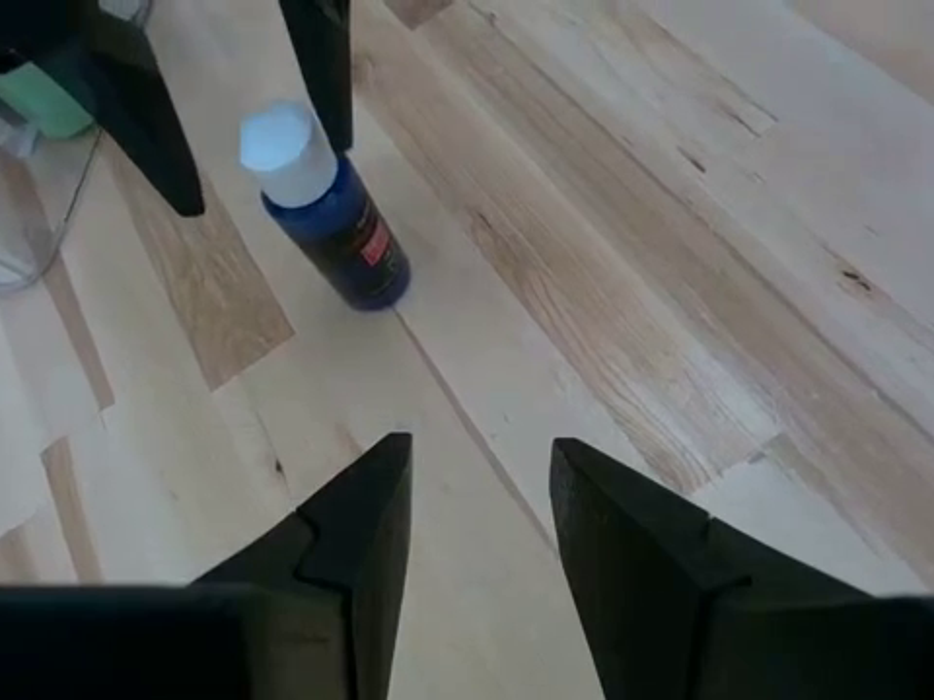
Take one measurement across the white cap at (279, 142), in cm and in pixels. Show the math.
Real size ~ 3.1 cm
Opposite edges: (263, 111), (311, 200)
Size in pixels = sqrt((311 - 263)**2 + (200 - 111)**2) = 101 px
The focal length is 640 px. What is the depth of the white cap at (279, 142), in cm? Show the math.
Distance = focal length * real size / size in pixels = 640 * 3.1 / 101 = 19.6 cm
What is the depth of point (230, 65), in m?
0.36
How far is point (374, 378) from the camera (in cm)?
26.6
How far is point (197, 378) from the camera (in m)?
0.29
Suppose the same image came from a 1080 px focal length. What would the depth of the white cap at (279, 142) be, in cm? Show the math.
Distance = focal length * real size / size in pixels = 1080 * 3.1 / 101 = 33.1 cm
